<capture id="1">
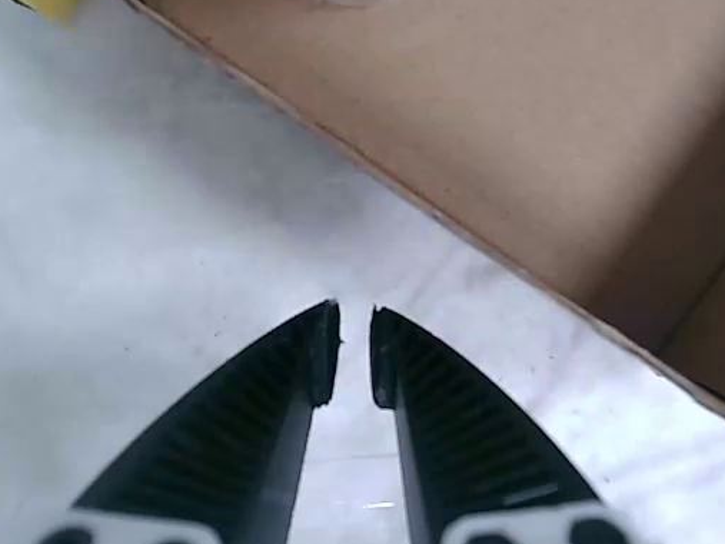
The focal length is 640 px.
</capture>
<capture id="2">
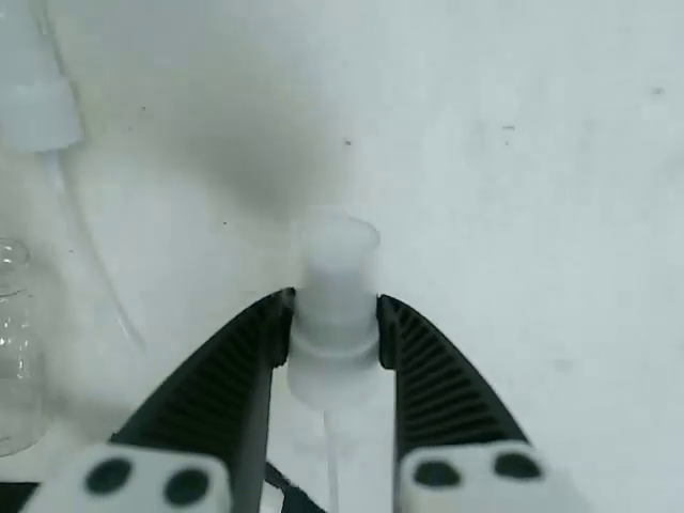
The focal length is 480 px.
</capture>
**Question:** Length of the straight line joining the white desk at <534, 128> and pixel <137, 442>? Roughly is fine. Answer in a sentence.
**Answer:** They're about 12 centimetres apart.

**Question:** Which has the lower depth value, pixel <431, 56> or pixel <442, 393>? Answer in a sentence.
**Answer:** It looks like pixel <442, 393> is nearer.

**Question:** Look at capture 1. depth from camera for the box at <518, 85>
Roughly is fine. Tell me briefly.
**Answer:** Roughly 15 centimetres.

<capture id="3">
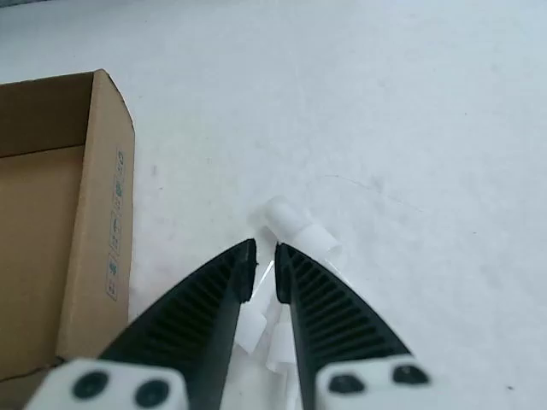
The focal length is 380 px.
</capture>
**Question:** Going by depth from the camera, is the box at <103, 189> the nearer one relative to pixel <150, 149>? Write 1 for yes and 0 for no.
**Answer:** 1

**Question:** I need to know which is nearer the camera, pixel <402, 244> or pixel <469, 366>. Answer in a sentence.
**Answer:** It looks like pixel <469, 366> is nearer.

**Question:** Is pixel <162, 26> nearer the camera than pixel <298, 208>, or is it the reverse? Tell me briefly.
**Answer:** Looks like pixel <298, 208>.

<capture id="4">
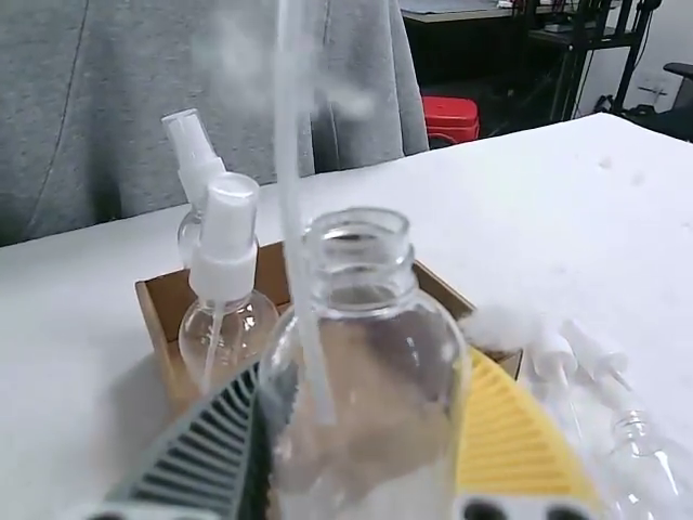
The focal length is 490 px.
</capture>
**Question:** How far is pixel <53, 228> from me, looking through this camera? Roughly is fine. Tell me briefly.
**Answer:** Depth: 43 centimetres.

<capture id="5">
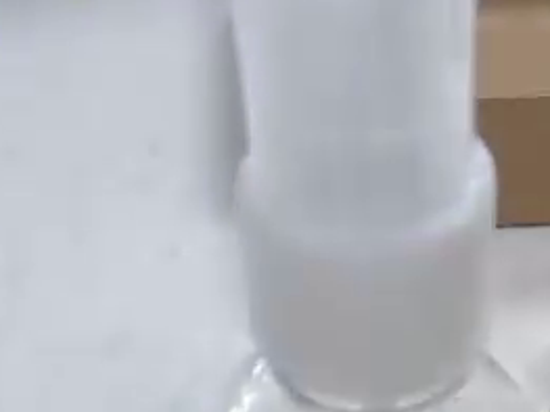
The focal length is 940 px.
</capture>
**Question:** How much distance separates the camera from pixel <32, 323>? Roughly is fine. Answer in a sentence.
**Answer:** The depth is 27 centimetres.

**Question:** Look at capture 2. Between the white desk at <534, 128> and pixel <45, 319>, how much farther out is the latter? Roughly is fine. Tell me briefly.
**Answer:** Close to 7 centimetres.

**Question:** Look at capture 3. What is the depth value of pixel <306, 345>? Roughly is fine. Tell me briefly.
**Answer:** Close to 9 centimetres.

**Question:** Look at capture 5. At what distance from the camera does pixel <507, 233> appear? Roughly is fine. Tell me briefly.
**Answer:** 30 centimetres.

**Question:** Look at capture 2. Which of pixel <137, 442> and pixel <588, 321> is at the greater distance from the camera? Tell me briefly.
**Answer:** Farther: pixel <588, 321>

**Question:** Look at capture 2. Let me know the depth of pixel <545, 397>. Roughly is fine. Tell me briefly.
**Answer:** Roughly 20 centimetres from the viewpoint.

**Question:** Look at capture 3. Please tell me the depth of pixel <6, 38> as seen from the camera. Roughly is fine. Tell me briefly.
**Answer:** Roughly 32 centimetres.

